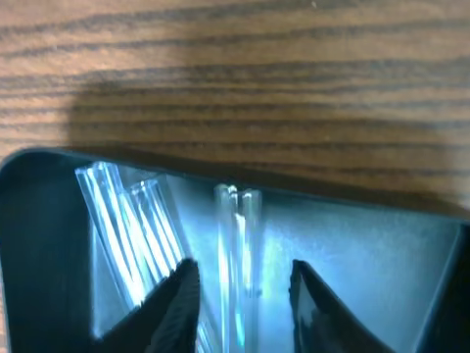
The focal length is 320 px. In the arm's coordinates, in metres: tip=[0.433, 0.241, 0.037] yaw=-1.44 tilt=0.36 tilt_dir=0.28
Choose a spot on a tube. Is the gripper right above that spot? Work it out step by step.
Tube: at (237, 212)
Spot straight below the gripper: (259, 218)
Error right in the picture: about -0.010 m
Error up in the picture: about 0.002 m
Picture right, in the arm's axes = (cos(yaw), sin(yaw)) = (cos(-1.44), sin(-1.44)) = (0.130, -0.991)
Picture up, in the arm's axes = (-sin(yaw), cos(yaw)) = (0.991, 0.130)
Move = error right * picture right + error up * picture up = -0.010 * (0.130, -0.991) + 0.002 * (0.991, 0.130) = (0.001, 0.010) m
Goal = tip + move = (0.433, 0.241) + (0.001, 0.010) = (0.434, 0.251) m
Distance to move = sqrt(0.001^2 + 0.010^2) = 0.010 m
Lined up (within 0.02 m)? 0.010 < 0.02, so yes
